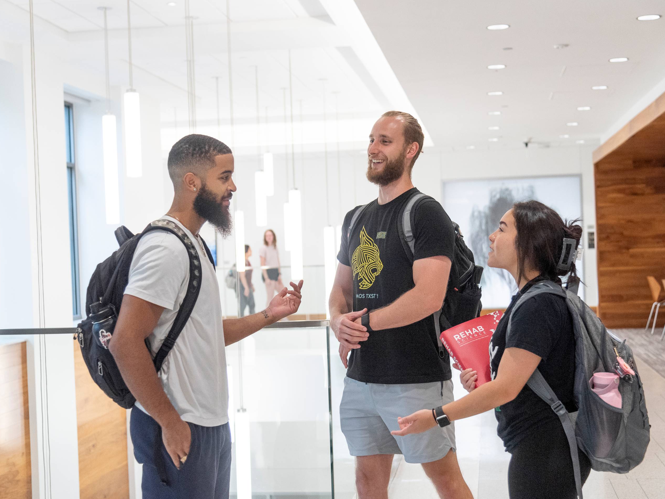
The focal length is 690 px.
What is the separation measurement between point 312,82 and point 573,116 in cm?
405

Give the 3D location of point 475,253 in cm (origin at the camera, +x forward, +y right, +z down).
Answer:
(1474, 303, 8)

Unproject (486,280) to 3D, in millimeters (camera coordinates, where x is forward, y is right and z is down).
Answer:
(14612, 3252, 659)

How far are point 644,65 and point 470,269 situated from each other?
20.1 ft

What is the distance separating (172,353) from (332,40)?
5483 millimetres

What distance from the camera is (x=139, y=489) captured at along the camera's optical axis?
22.0 ft

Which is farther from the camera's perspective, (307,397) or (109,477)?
(109,477)

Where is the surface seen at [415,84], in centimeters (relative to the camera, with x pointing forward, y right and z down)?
(775, 93, -184)

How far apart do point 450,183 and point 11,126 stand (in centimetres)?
1001

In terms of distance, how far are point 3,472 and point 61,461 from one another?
1.00 feet

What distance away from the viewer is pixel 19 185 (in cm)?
640

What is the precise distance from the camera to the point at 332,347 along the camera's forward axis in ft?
9.09

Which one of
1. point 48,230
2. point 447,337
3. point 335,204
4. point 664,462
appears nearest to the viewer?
point 447,337

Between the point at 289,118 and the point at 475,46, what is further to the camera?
the point at 289,118

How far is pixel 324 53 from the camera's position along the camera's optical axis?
7861 mm

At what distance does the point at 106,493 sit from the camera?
462 cm

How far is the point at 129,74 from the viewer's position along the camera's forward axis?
7162 mm

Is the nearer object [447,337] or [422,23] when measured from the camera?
[447,337]

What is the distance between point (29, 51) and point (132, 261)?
572 cm

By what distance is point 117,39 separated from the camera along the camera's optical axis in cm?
670

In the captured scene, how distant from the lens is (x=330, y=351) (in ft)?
8.54

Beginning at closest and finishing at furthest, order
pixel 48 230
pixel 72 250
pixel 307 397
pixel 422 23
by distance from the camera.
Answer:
pixel 307 397 < pixel 422 23 < pixel 48 230 < pixel 72 250

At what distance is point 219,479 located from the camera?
1827mm
